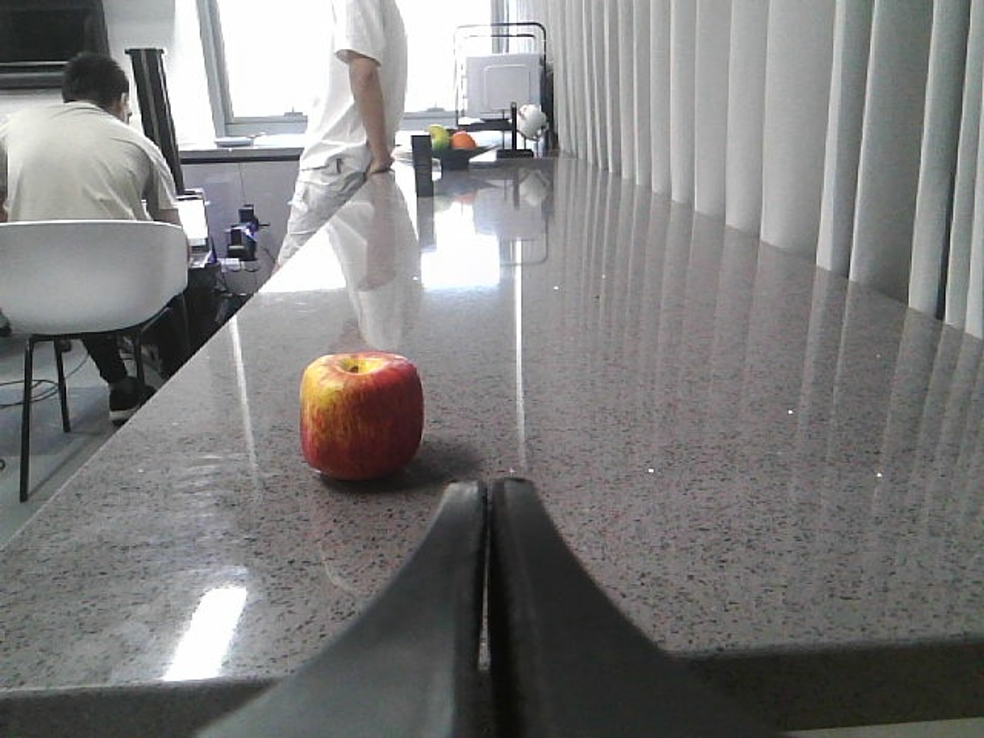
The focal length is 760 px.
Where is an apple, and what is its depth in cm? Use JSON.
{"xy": [362, 415], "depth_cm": 40.2}
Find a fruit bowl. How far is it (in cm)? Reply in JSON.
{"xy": [449, 146], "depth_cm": 239.1}
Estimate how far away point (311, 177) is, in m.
2.430
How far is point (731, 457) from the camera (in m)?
0.449
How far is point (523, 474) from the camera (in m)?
0.444
